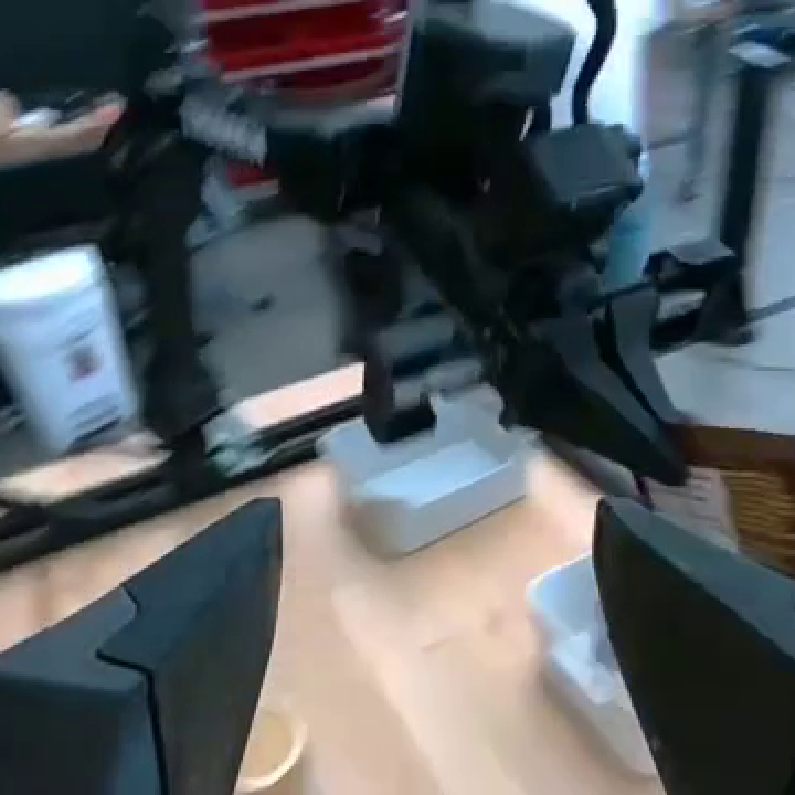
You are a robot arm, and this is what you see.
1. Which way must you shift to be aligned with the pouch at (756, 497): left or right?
right
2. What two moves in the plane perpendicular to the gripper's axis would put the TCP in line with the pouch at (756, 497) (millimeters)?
right by 126 and down by 65
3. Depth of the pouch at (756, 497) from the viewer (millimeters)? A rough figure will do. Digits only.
253
